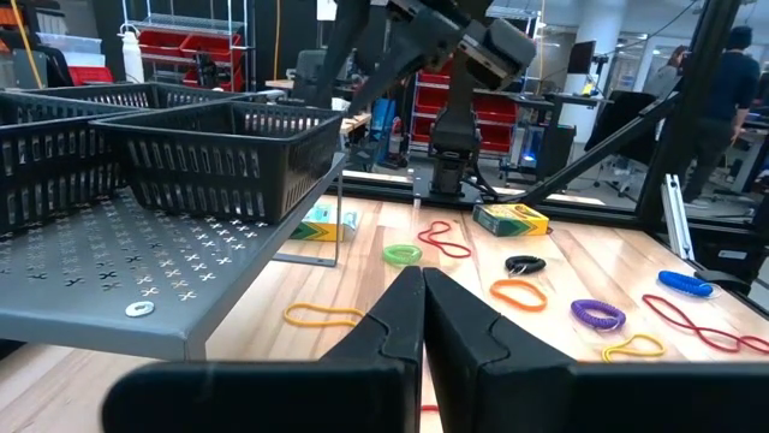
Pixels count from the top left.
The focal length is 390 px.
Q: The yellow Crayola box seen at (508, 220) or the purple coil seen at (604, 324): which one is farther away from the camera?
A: The yellow Crayola box is further.
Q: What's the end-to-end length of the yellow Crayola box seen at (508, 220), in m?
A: Maybe 0.115 m.
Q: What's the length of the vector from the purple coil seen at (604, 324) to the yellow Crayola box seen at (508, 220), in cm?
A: Just about 23.6 cm.
